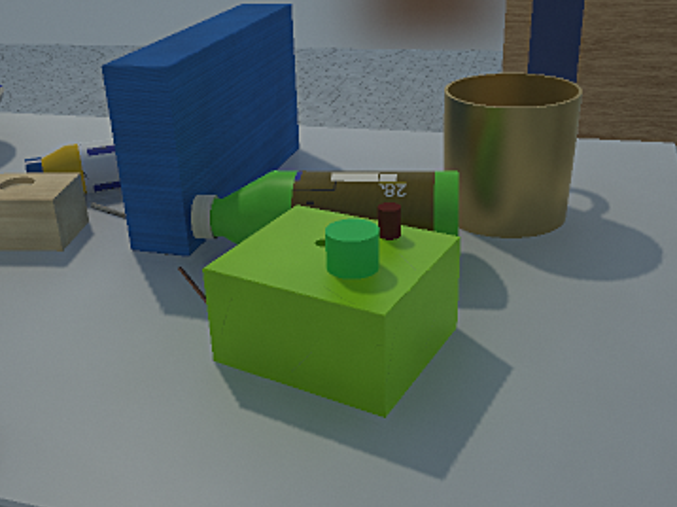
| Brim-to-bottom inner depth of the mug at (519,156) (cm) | 9 cm |
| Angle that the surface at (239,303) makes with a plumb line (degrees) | 0 degrees |
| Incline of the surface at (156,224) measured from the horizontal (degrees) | 90 degrees |
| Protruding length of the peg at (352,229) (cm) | 2 cm |
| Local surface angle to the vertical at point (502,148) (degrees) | 1 degree |
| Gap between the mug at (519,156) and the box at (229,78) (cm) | 16 cm |
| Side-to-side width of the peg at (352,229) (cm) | 3 cm |
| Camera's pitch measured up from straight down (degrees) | 63 degrees |
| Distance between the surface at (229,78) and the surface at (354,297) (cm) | 27 cm |
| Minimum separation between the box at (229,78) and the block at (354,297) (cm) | 9 cm |
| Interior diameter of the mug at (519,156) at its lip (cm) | 9 cm |
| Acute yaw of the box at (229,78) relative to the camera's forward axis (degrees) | 17 degrees |
